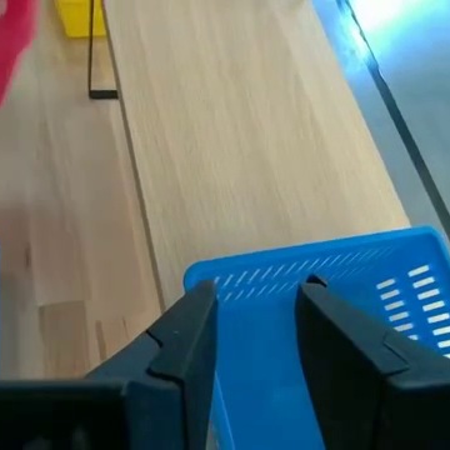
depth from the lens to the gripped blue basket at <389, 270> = 250 mm.
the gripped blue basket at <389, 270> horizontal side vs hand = Right.
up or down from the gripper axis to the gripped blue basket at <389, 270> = Down.
